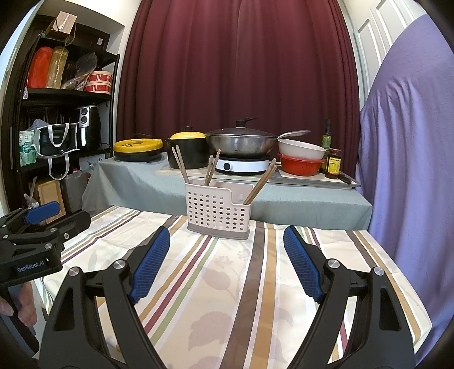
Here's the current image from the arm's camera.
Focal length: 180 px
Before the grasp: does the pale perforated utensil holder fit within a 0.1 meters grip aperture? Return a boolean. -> False
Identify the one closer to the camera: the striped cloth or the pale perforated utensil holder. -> For the striped cloth versus the pale perforated utensil holder, closer to the camera is the striped cloth.
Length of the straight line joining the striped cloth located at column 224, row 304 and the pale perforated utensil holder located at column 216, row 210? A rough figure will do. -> The estimated distance from the pale perforated utensil holder located at column 216, row 210 to the striped cloth located at column 224, row 304 is 0.25 meters.
